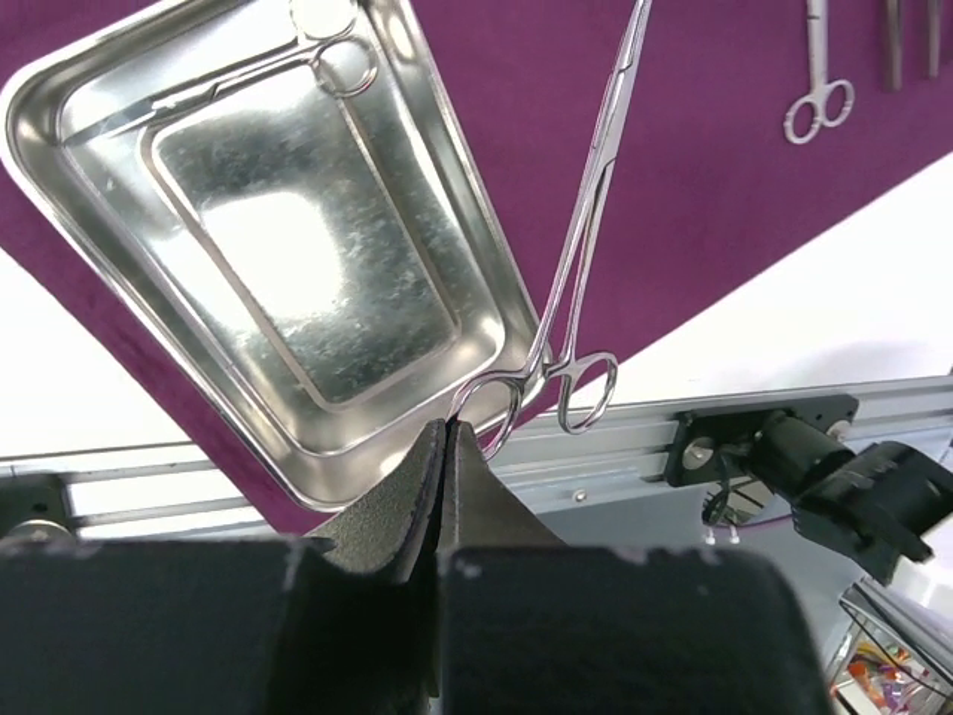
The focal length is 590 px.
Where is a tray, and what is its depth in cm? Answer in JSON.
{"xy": [297, 253], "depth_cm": 29.4}
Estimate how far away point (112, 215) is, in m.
0.26
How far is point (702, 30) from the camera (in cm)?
32.0
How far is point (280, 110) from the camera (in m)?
0.26
